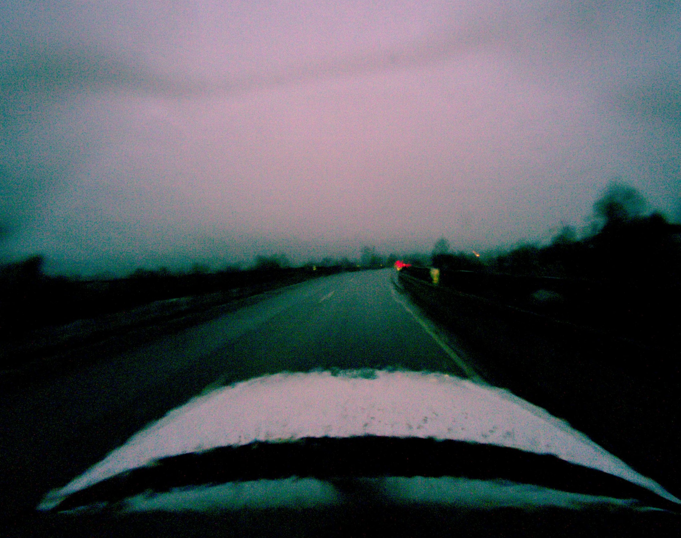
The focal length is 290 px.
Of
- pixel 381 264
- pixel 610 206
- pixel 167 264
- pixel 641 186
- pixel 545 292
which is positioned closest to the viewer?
pixel 545 292

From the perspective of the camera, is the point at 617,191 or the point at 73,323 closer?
the point at 73,323

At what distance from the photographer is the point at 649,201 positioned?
19011mm

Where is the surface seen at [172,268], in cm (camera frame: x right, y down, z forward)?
(-562, -2, 985)

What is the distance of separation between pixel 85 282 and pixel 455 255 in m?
11.2

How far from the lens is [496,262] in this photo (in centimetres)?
3814

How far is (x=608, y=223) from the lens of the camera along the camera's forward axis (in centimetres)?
2032

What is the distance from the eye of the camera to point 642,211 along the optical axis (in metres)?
19.3

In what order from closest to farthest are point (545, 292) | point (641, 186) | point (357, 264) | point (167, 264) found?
point (545, 292) → point (167, 264) → point (641, 186) → point (357, 264)

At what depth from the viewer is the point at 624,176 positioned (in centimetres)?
1948

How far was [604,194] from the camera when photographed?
20.5 m

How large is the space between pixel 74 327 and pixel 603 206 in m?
30.2

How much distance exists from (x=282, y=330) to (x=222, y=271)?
9862mm

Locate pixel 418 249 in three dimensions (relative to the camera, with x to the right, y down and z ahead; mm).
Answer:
(2867, -727, 10555)

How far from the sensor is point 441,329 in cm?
1031

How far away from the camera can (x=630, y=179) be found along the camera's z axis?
765 inches

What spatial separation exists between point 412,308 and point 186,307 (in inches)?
299

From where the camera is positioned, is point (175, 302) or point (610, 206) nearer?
point (175, 302)

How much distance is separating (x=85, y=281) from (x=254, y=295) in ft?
21.0

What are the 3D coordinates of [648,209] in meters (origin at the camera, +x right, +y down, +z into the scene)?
(22.14, -4.19, 19.86)

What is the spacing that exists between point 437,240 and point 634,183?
66.0 feet

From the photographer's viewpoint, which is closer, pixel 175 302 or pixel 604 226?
pixel 175 302

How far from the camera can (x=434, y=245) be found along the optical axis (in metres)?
10.4
